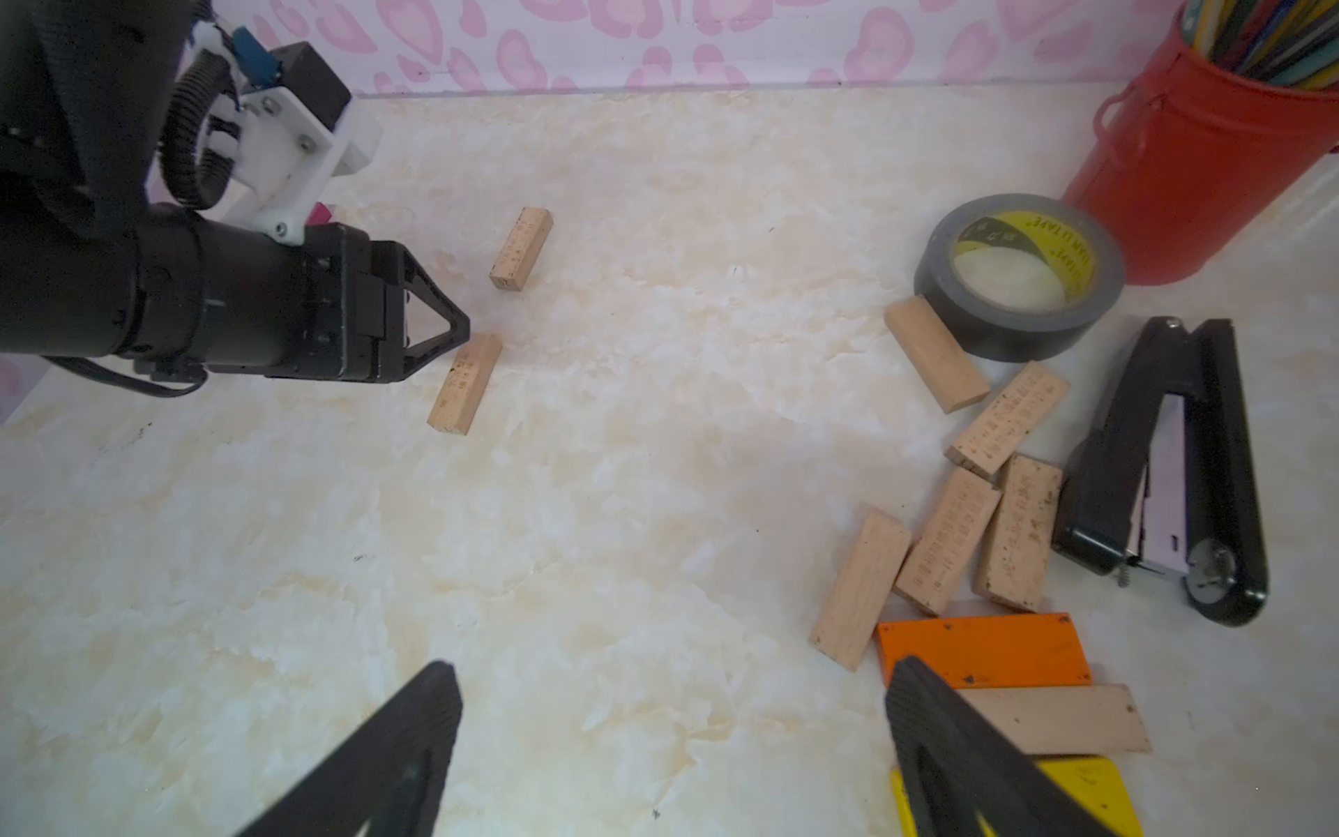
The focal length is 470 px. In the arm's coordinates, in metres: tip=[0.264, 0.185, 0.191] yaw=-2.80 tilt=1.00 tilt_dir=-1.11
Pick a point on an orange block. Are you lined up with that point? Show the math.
Orange block: pixel (987, 652)
Where the gripper would land if lowered vertically: (725, 701)
Gap right in the image: about 0.128 m
Gap up in the image: about 0.020 m
Image right, in the arm's axes = (cos(yaw), sin(yaw)) = (cos(-2.80), sin(-2.80)) = (-0.942, -0.335)
Image up, in the arm's axes = (-sin(yaw), cos(yaw)) = (0.335, -0.942)
Move = gap right * image right + gap up * image up = 0.128 * (-0.942, -0.335) + 0.020 * (0.335, -0.942) = (-0.114, -0.062) m
Target = tip + move = (0.264, 0.185) + (-0.114, -0.062) = (0.150, 0.123) m
Distance to move = sqrt((-0.114)^2 + (-0.062)^2) = 0.130 m
Lined up (within 0.02 m)? 0.130 >= 0.02, so no
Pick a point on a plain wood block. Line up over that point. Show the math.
Plain wood block: pixel (955, 381)
Where the gripper would land if lowered vertically: (725, 701)
Gap right in the image: about 0.151 m
Gap up in the image: about 0.161 m
Image right, in the arm's axes = (cos(yaw), sin(yaw)) = (cos(-2.80), sin(-2.80)) = (-0.942, -0.335)
Image up, in the arm's axes = (-sin(yaw), cos(yaw)) = (0.335, -0.942)
Move = gap right * image right + gap up * image up = 0.151 * (-0.942, -0.335) + 0.161 * (0.335, -0.942) = (-0.088, -0.202) m
Target = tip + move = (0.264, 0.185) + (-0.088, -0.202) = (0.176, -0.017) m
Distance to move = sqrt((-0.088)^2 + (-0.202)^2) = 0.220 m
Lined up to begin with (within 0.02 m)? 0.220 >= 0.02, so no
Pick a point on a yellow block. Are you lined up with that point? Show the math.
Yellow block: pixel (1085, 777)
Where the gripper would land if lowered vertically: (725, 701)
Gap right in the image: about 0.150 m
Gap up in the image: about -0.025 m
Image right, in the arm's axes = (cos(yaw), sin(yaw)) = (cos(-2.80), sin(-2.80)) = (-0.942, -0.335)
Image up, in the arm's axes = (-sin(yaw), cos(yaw)) = (0.335, -0.942)
Move = gap right * image right + gap up * image up = 0.150 * (-0.942, -0.335) + (-0.025) * (0.335, -0.942) = (-0.150, -0.027) m
Target = tip + move = (0.264, 0.185) + (-0.150, -0.027) = (0.114, 0.158) m
Distance to move = sqrt((-0.150)^2 + (-0.027)^2) = 0.152 m
Lined up (within 0.02 m)? 0.152 >= 0.02, so no
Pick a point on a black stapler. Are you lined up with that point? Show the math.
Black stapler: pixel (1160, 510)
Where the gripper would land if lowered vertically: (725, 701)
Gap right in the image: about 0.220 m
Gap up in the image: about 0.079 m
Image right, in the arm's axes = (cos(yaw), sin(yaw)) = (cos(-2.80), sin(-2.80)) = (-0.942, -0.335)
Image up, in the arm's axes = (-sin(yaw), cos(yaw)) = (0.335, -0.942)
Move = gap right * image right + gap up * image up = 0.220 * (-0.942, -0.335) + 0.079 * (0.335, -0.942) = (-0.181, -0.148) m
Target = tip + move = (0.264, 0.185) + (-0.181, -0.148) = (0.083, 0.037) m
Distance to move = sqrt((-0.181)^2 + (-0.148)^2) = 0.234 m
Lined up (within 0.02 m)? 0.234 >= 0.02, so no
